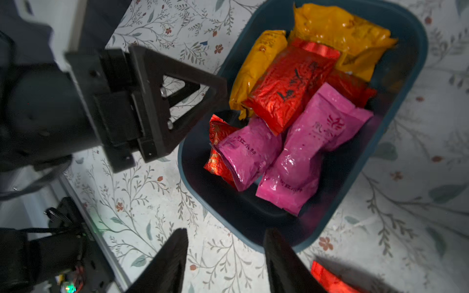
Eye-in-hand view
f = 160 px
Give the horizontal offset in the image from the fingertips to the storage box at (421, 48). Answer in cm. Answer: right: 15.6 cm
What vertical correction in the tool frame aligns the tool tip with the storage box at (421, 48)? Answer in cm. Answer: up: 9.3 cm
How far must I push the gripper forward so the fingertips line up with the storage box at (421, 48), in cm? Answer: 9.0 cm
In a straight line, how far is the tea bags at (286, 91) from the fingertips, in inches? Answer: 5.3 in
